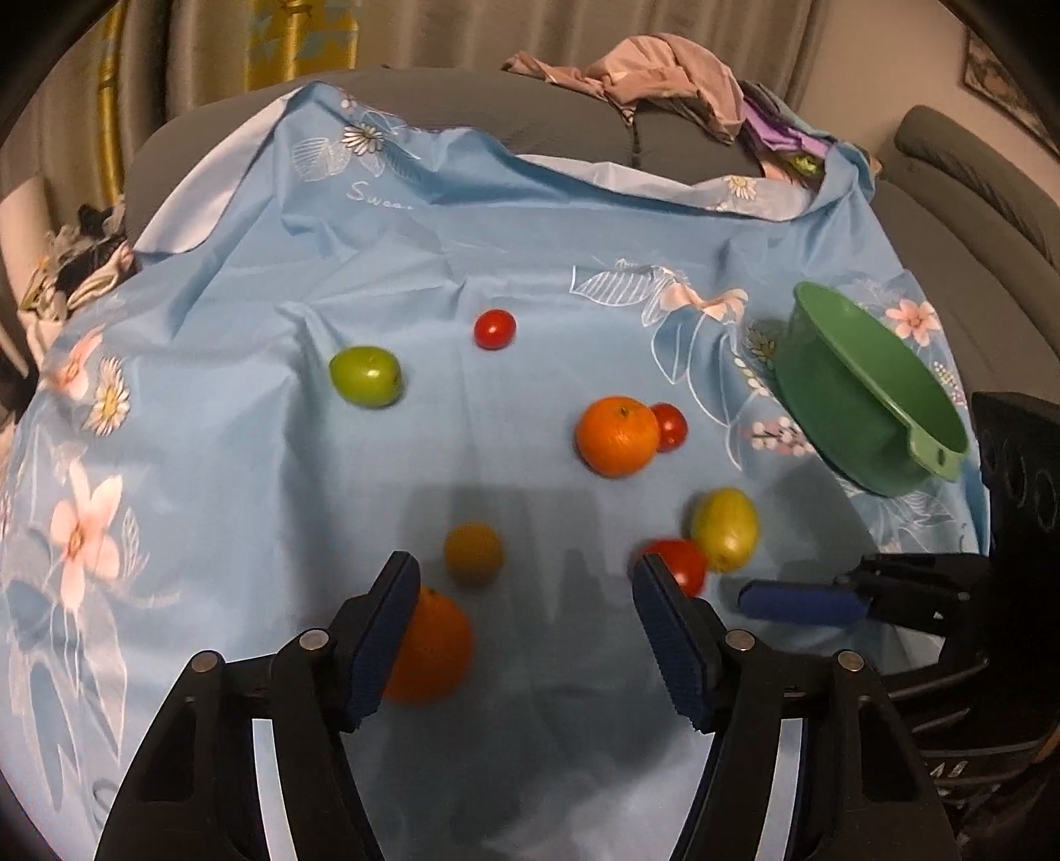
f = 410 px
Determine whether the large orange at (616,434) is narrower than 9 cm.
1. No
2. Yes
2
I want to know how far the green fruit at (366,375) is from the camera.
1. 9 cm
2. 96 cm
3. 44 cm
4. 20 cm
4
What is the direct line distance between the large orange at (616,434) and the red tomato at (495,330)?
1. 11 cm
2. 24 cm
1
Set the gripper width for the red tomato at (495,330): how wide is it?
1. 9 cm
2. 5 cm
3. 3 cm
3
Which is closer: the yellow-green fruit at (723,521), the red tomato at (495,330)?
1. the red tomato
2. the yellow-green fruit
2
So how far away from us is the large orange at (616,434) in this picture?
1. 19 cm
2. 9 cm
1
